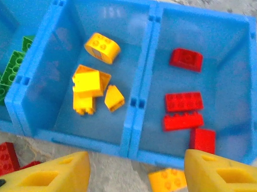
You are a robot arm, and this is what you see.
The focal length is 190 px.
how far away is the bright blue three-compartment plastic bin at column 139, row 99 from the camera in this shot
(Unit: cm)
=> Approximately 23.4 centimetres.
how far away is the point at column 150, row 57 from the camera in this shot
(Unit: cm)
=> 25.3 centimetres, roughly.
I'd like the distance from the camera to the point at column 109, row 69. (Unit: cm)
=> 36.9 centimetres from the camera.
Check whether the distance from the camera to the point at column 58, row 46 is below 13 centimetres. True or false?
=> false
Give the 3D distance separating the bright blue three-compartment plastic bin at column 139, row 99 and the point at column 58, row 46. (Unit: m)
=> I'd say 0.163 metres.
